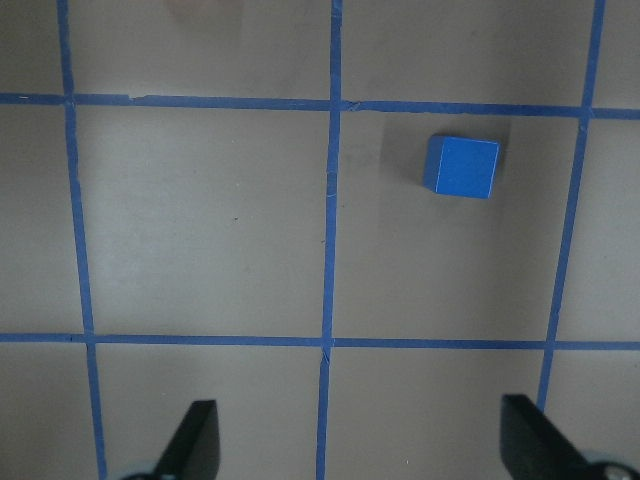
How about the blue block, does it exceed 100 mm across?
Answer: no
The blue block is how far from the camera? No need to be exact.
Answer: 401 mm
